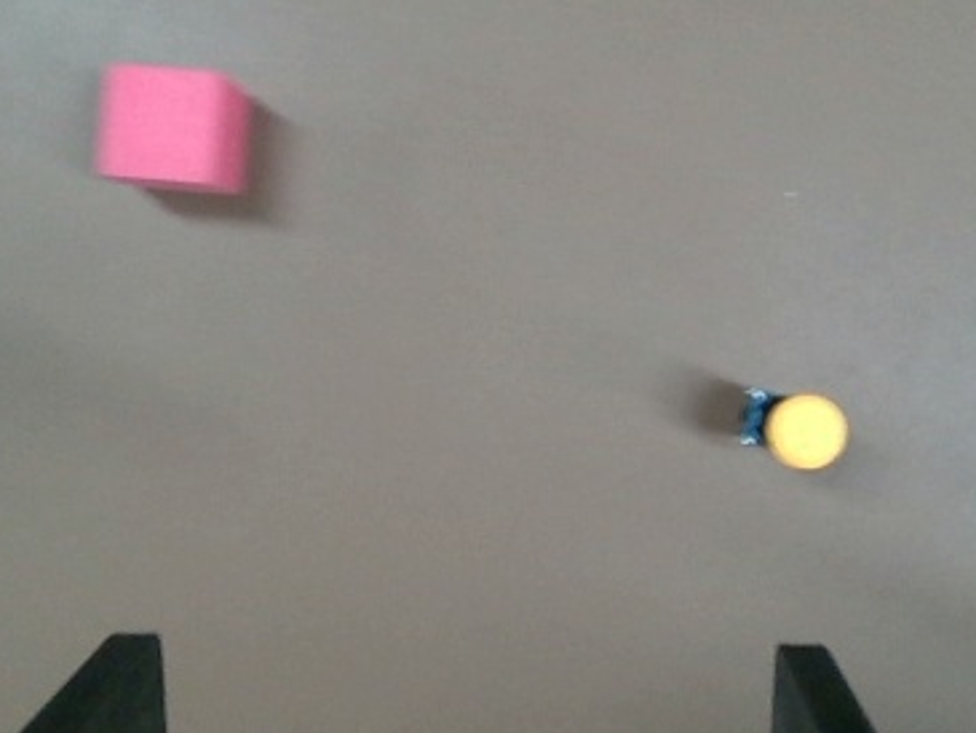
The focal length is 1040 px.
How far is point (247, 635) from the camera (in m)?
0.60
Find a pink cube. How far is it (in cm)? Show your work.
Pixel: (172, 124)
Edges: (99, 121), (245, 135)
Size in the image = sqrt((245 - 99)^2 + (135 - 121)^2) = 147 px
Real size ≈ 7.5 cm
Depth = focal length * real size / size in the image = 1040 * 7.5 / 147 = 53.1 cm
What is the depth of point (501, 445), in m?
0.60
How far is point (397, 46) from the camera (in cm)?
59.8
